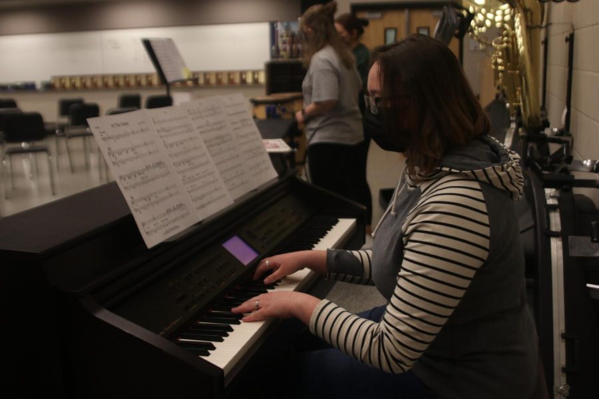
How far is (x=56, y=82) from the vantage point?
1213 centimetres

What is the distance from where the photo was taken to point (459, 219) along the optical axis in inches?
44.7

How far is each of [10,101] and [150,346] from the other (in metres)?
9.90

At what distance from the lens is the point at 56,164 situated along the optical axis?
8.92 m

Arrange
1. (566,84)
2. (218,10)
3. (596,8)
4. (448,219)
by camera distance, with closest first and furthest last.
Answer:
(448,219) → (596,8) → (566,84) → (218,10)

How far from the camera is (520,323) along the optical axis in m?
1.27

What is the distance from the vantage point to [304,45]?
12.0 ft

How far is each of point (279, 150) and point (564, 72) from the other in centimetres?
183

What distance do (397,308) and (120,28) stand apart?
38.5ft

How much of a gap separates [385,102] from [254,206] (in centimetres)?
84

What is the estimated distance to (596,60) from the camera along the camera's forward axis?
237cm

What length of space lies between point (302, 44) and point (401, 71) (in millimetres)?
2642

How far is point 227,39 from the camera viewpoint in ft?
36.7

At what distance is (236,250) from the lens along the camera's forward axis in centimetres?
173

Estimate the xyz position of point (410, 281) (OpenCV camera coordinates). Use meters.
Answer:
(0.22, 0.16, 1.16)

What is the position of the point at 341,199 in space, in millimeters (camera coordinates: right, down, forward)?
(169, -1, 2355)

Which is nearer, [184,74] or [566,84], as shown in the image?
[566,84]

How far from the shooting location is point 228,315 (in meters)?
1.45

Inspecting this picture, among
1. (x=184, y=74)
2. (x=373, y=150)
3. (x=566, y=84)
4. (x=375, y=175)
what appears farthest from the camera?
(x=373, y=150)

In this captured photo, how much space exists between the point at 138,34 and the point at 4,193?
562cm

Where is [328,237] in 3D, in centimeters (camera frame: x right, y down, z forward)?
(11, 14, 212)

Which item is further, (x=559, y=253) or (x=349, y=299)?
(x=349, y=299)

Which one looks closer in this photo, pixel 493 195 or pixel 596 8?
pixel 493 195
